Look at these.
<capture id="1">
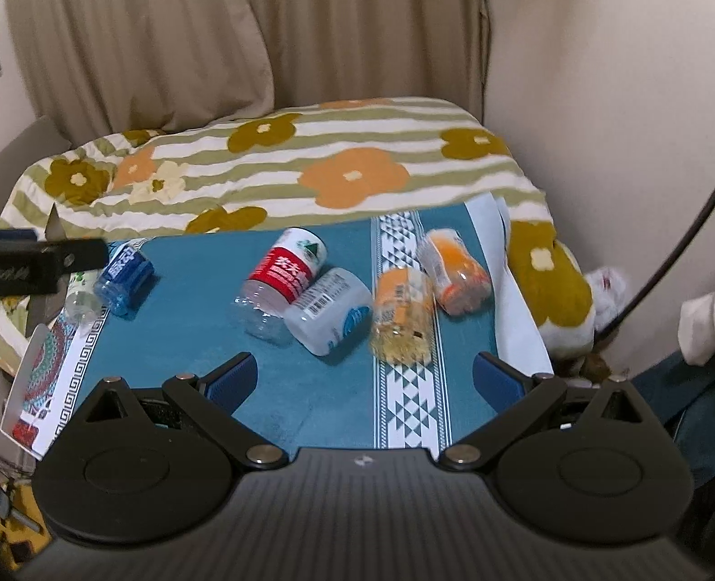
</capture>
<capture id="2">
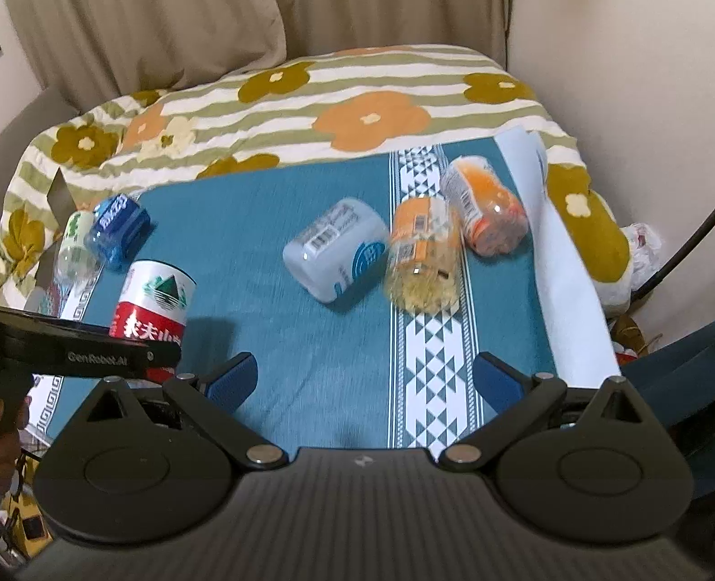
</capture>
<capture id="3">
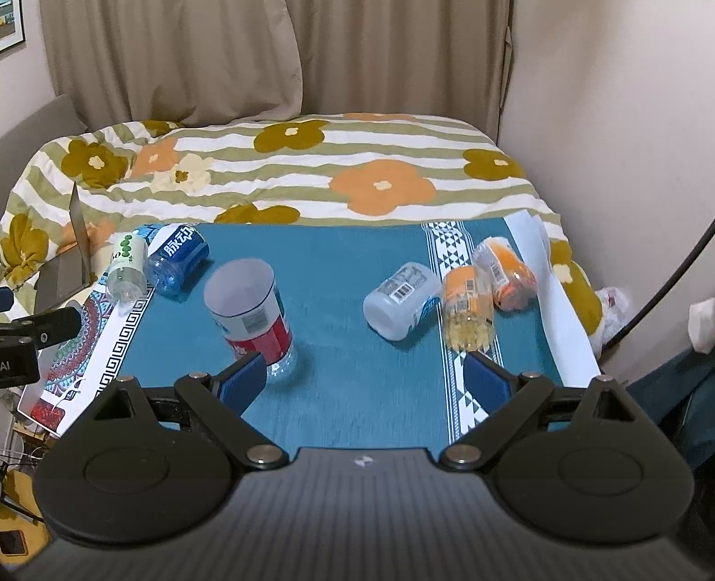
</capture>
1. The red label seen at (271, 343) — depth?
11.3 in
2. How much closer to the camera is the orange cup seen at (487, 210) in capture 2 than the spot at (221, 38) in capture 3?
28.9 in
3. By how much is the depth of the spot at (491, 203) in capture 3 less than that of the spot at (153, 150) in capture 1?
10.6 in
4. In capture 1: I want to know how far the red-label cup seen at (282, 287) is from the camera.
12.9 in
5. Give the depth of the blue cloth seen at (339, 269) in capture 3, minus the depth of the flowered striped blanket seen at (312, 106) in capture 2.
-14.4 in
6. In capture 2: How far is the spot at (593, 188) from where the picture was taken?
28.0 in
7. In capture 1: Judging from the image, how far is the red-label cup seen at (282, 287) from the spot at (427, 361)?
6.3 in
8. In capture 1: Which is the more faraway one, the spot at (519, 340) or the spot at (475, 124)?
the spot at (475, 124)
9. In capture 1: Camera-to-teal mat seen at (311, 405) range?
11.9 in
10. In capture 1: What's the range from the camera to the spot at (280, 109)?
46.7 in
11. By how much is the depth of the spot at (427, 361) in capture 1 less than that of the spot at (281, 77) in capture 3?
30.2 in
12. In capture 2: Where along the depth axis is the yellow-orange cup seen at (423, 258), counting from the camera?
9.0 in
